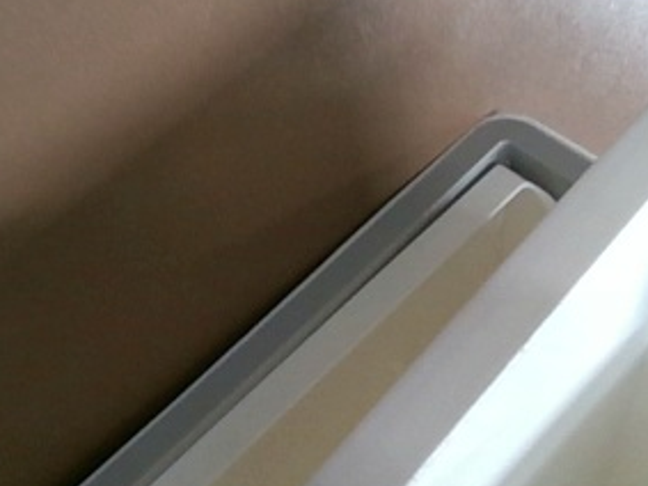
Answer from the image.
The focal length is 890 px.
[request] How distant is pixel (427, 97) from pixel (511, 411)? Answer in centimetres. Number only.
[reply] 9.5
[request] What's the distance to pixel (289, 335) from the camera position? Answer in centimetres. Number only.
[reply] 26.6
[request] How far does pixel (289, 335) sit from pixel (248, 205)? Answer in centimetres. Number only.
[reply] 5.2
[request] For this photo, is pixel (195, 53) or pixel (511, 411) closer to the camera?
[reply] pixel (195, 53)
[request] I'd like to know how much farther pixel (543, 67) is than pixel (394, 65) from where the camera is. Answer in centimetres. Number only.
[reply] 7.0
